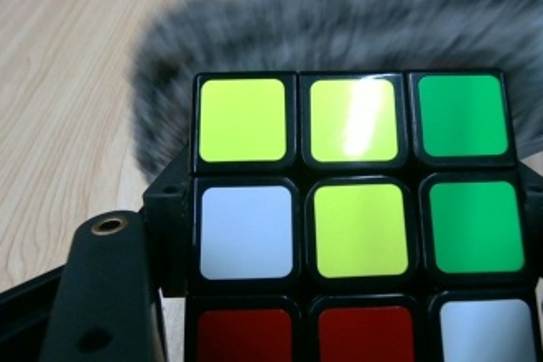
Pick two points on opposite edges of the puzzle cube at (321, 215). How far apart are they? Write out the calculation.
Actual size ~ 6.8 cm
Endpoints: (193, 215), (520, 215)
Size in the image = 520 - 193 = 327 px
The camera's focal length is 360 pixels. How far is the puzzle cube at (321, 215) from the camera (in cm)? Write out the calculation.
Distance = focal length * actual size / size in the image = 360 * 6.8 / 327 = 7.5 cm
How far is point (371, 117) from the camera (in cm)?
7.9
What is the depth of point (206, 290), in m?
0.071
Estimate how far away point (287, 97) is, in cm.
8.0
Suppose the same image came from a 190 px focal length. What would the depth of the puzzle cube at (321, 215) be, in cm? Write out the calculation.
Distance = focal length * actual size / size in the image = 190 * 6.8 / 327 = 4.0 cm
